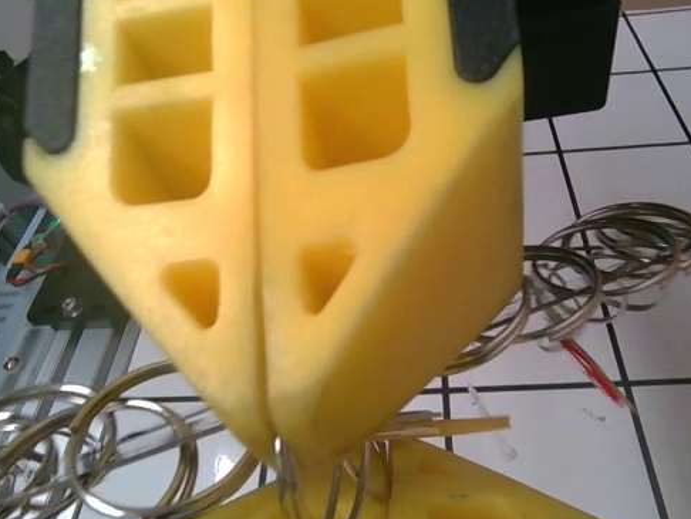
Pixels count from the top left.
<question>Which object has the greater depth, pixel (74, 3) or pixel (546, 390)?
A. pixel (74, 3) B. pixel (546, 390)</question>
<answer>B. pixel (546, 390)</answer>
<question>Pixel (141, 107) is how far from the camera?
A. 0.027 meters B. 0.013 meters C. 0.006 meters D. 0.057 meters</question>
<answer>D. 0.057 meters</answer>
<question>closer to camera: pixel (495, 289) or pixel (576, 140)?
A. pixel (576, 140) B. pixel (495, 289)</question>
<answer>B. pixel (495, 289)</answer>
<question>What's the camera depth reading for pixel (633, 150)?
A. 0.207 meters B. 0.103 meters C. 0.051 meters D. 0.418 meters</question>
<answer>D. 0.418 meters</answer>
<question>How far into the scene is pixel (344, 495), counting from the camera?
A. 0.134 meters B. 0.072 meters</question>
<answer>B. 0.072 meters</answer>
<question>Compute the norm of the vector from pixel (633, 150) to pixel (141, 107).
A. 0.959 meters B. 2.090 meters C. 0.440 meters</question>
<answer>C. 0.440 meters</answer>
